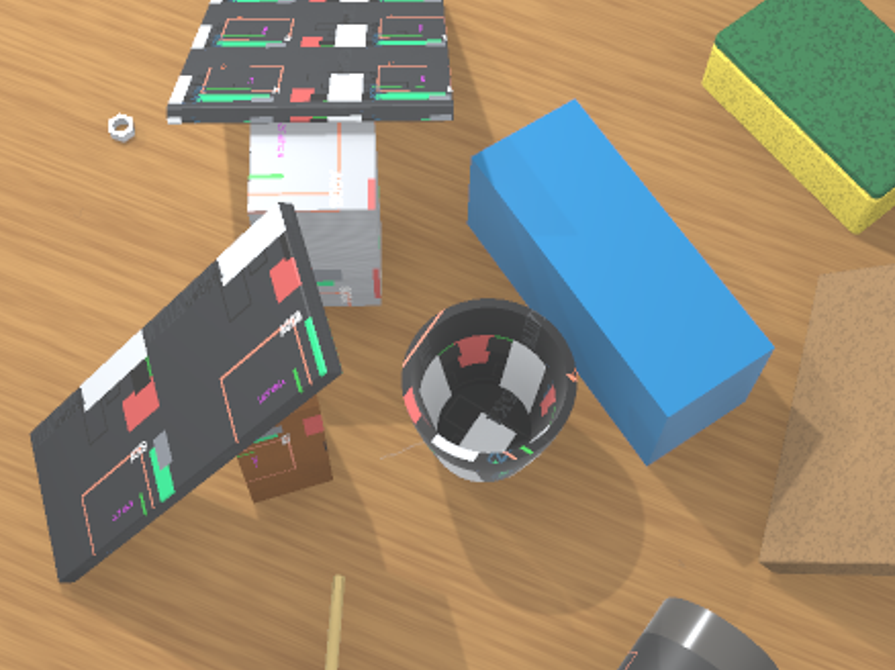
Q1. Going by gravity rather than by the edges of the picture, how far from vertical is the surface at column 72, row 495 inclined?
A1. Approximately 40°

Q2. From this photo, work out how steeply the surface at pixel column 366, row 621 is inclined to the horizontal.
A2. Approximately 0°

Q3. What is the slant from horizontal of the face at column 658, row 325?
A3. Approximately 0°

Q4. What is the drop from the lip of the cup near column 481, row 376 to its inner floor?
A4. Approximately 52 mm

